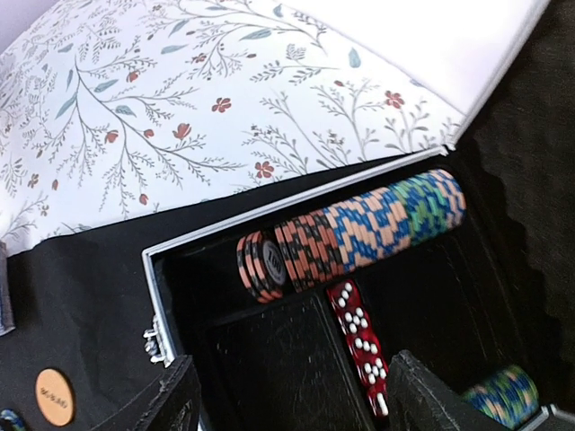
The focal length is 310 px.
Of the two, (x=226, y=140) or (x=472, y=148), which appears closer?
(x=472, y=148)

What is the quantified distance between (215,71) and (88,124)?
0.138 meters

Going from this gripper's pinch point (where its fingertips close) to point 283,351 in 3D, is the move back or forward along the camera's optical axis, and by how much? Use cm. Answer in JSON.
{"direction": "forward", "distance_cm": 7.7}

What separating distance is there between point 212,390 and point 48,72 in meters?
0.422

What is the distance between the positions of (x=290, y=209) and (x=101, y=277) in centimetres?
15.4

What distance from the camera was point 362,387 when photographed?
0.156 m

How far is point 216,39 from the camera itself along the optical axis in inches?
10.71

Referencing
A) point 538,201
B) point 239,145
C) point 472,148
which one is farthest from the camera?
point 239,145

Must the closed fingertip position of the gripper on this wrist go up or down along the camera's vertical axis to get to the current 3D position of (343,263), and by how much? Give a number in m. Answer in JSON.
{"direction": "up", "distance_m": 0.026}

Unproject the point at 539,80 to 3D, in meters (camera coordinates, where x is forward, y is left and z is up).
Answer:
(0.094, -0.110, 0.059)

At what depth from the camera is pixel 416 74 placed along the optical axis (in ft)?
0.793

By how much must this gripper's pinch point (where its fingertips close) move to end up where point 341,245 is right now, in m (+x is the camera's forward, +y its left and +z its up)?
(0.062, -0.026, 0.036)

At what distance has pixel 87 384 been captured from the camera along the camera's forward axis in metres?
0.173

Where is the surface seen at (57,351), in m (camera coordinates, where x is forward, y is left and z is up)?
(0.181, 0.189, -0.112)

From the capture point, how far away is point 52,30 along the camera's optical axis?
327 mm

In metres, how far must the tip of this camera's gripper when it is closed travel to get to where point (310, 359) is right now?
0.084

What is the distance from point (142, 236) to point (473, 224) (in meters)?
0.225

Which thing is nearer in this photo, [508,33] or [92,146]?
[508,33]

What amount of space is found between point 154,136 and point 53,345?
0.199m

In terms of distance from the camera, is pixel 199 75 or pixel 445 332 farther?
pixel 199 75

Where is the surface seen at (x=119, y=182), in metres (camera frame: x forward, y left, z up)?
(0.227, 0.141, 0.026)

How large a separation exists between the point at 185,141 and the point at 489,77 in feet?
0.811

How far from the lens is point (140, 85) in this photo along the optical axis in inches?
10.23

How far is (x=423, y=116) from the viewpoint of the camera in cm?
23.1

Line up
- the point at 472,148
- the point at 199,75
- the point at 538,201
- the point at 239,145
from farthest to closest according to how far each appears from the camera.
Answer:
the point at 199,75, the point at 239,145, the point at 472,148, the point at 538,201

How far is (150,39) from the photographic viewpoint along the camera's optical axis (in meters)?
0.282

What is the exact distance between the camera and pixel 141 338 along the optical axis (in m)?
0.185
